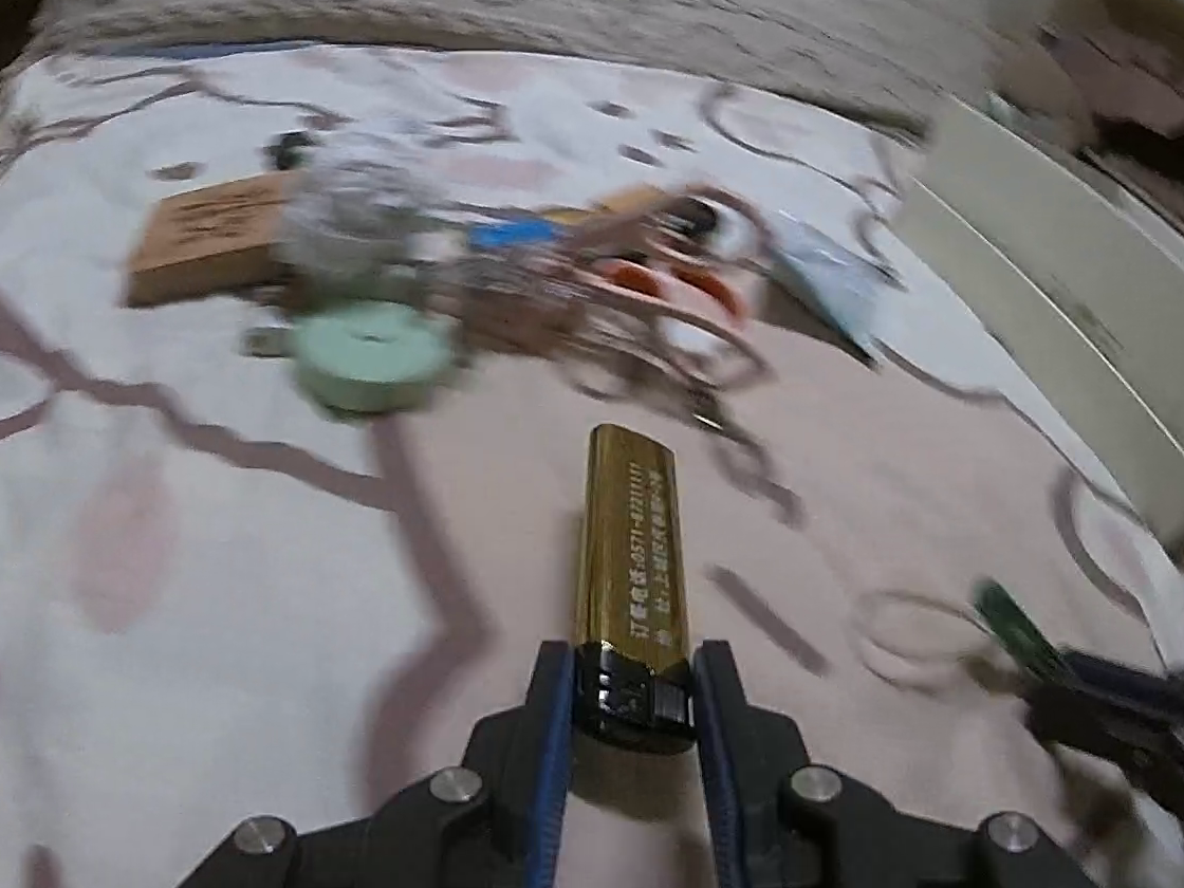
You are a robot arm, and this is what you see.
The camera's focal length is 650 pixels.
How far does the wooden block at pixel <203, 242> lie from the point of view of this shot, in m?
0.183 m

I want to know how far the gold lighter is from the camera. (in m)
0.123 m

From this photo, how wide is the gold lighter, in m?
0.022 m

